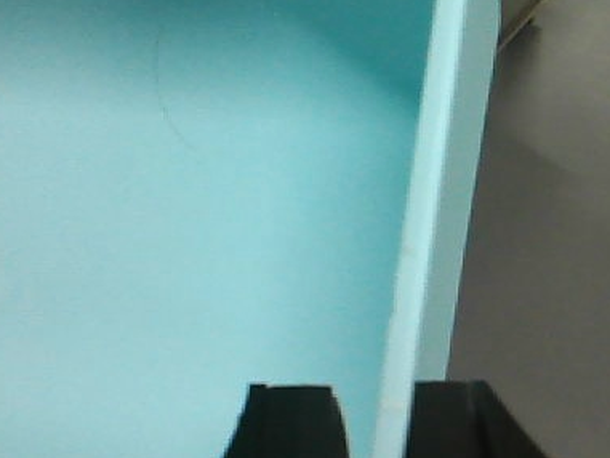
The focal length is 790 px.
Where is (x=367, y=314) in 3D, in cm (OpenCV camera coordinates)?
(1.7, 2.4, 21.6)

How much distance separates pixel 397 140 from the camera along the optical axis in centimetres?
23.0

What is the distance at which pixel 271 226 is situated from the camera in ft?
0.700

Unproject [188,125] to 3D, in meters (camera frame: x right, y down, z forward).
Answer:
(-0.032, -0.029, 0.223)

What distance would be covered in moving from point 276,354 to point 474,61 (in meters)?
0.091

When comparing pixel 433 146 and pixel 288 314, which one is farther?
pixel 288 314

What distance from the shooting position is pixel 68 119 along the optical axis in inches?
9.63

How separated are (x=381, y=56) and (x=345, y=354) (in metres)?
0.089

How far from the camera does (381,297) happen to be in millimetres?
220

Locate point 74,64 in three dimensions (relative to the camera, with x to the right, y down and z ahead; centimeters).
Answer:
(-7.3, -5.3, 26.0)

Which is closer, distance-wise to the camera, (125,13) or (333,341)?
(333,341)

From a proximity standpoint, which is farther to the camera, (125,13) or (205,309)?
(125,13)

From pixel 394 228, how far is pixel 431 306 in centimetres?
9.8

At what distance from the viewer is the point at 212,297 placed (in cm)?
21.0

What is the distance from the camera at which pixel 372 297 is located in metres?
0.217

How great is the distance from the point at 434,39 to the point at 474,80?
38 millimetres

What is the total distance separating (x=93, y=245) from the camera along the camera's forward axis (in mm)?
223

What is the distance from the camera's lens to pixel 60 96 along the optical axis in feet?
0.822

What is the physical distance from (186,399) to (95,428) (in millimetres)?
26

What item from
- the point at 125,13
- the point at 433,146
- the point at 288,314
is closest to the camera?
the point at 433,146

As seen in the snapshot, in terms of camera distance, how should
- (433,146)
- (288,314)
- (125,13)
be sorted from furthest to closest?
(125,13), (288,314), (433,146)

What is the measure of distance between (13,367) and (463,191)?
13.5cm

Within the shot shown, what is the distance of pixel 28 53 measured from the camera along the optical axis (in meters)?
0.281
